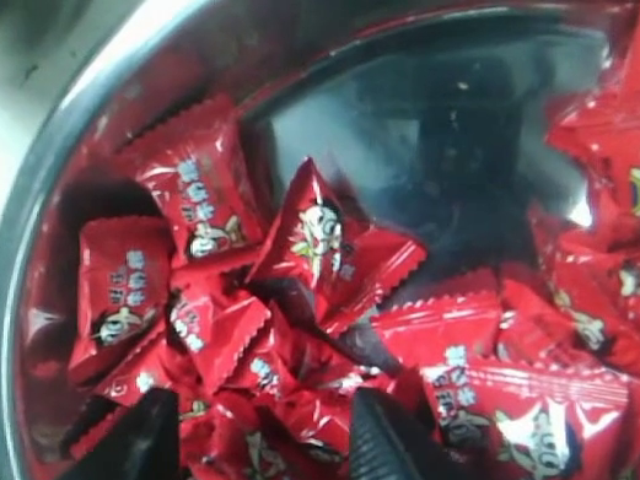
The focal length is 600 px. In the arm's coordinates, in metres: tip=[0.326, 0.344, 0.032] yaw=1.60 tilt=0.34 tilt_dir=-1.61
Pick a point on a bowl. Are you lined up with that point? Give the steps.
Bowl: at (419, 101)
Where the gripper would land: (302, 369)
Gap right in the image ≈ 0.019 m
Gap up in the image ≈ 0.061 m
Image right, in the arm's axes = (cos(yaw), sin(yaw)) = (cos(1.60), sin(1.60)) = (-0.029, 1.000)
Image up, in the arm's axes = (-sin(yaw), cos(yaw)) = (-1.000, -0.029)
Move = gap right · image right + gap up · image up = 0.019 · (-0.029, 1.000) + 0.061 · (-1.000, -0.029) = (-0.062, 0.017) m
New position = tip + move = (0.326, 0.344) + (-0.062, 0.017) = (0.264, 0.361) m
Length of the move = √((-0.062)² + 0.017²) = 0.064 m
Lined up (within 0.02 m)? 0.064 ≥ 0.02, so no
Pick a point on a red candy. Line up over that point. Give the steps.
Red candy: at (127, 251)
Where the gripper would land: (302, 369)
Gap right in the image ≈ -0.042 m
Gap up in the image ≈ 0.026 m
Image right, in the arm's axes = (cos(yaw), sin(yaw)) = (cos(1.60), sin(1.60)) = (-0.029, 1.000)
Image up, in the arm's axes = (-sin(yaw), cos(yaw)) = (-1.000, -0.029)
Move = gap right · image right + gap up · image up = -0.042 · (-0.029, 1.000) + 0.026 · (-1.000, -0.029) = (-0.025, -0.043) m
New position = tip + move = (0.326, 0.344) + (-0.025, -0.043) = (0.301, 0.301) m
Length of the move = √((-0.025)² + (-0.043)²) = 0.050 m
Already lined up (within 0.02 m)? 0.050 ≥ 0.02, so no
